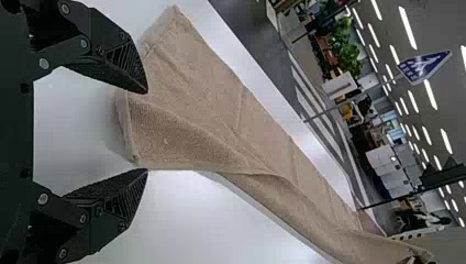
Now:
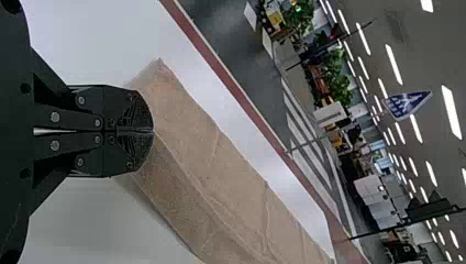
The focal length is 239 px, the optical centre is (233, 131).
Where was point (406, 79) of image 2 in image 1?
[420, 43]
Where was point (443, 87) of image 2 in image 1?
[462, 47]
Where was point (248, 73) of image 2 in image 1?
[254, 46]
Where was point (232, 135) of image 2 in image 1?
[252, 91]
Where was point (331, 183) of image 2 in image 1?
[343, 155]
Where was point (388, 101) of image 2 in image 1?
[403, 65]
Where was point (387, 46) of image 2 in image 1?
[400, 8]
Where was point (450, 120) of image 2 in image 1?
out of view
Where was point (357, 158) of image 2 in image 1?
[368, 130]
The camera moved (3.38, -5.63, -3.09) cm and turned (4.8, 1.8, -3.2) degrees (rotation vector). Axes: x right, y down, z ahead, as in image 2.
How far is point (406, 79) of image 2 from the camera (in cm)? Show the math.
Same point in image 1: (420, 43)
Lens distortion: small
Corrected for the turn = (420, 43) rotated by (-4.8, -1.8, 3.2) degrees = (408, 77)
Parallax in x = 408 - 406 = 2 px, too small to triangulate
Depth by eye ≈ 568.0 cm
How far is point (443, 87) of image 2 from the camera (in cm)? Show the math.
Same point in image 1: (462, 47)
Lens distortion: small
Corrected for the turn = (462, 47) rotated by (-4.8, -1.8, 3.2) degrees = (447, 83)
Parallax in x = 447 - 443 = 4 px, too small to triangulate
Depth by eye ≈ 407.5 cm
